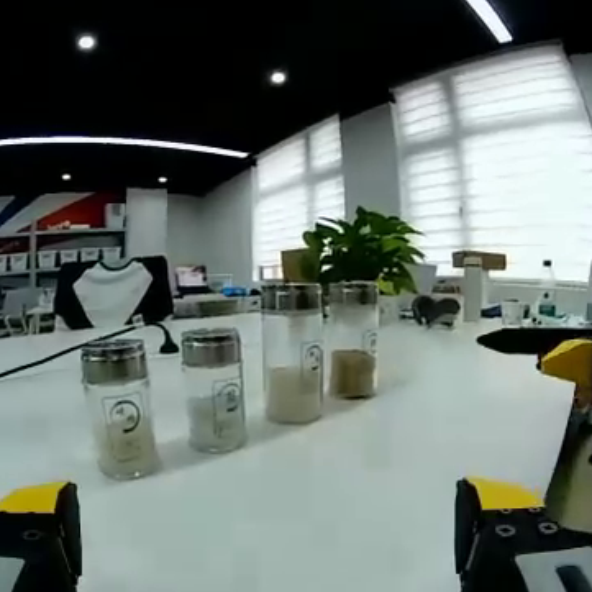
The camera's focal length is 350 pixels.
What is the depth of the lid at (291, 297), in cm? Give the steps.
Actual span ~ 5.0 cm
Edges: (261, 297), (320, 297)
Apparent span = 320 - 261 = 59 px
Distance from the camera = focal length * actual span / apparent span = 350 * 5.0 / 59 = 29.7 cm
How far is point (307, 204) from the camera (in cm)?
349.3
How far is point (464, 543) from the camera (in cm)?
7.6
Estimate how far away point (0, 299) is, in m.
3.699
